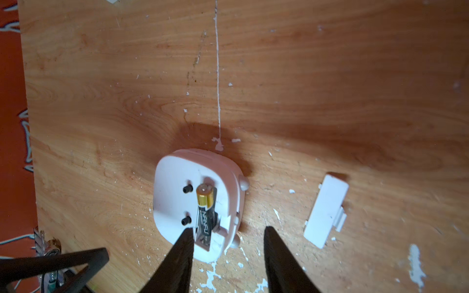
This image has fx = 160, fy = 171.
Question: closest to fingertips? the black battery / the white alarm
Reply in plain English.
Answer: The black battery is the closer one.

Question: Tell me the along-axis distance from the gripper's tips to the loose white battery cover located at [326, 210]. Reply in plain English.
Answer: 3.7 centimeters forward.

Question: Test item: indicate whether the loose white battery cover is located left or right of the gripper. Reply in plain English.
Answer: I'd say right.

